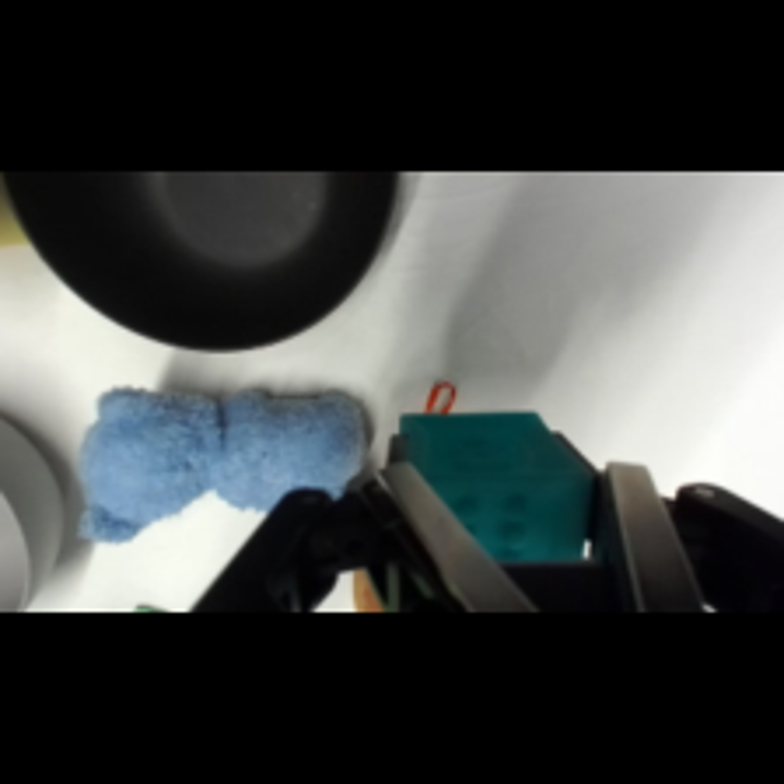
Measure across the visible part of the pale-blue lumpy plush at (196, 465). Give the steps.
Actual span ≈ 13.8 cm
Edge pixels: (82, 465), (362, 465)
Span in pixels = 362 − 82 = 280 px
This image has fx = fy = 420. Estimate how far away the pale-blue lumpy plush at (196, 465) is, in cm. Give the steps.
Distance = focal length × actual span / span in pixels = 420 × 13.8 / 280 = 20.7 cm
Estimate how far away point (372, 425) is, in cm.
27.4
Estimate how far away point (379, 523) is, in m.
0.10
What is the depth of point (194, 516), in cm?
29.3
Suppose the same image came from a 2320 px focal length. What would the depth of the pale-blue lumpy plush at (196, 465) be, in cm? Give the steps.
Distance = focal length × actual span / span in pixels = 2320 × 13.8 / 280 = 114.3 cm
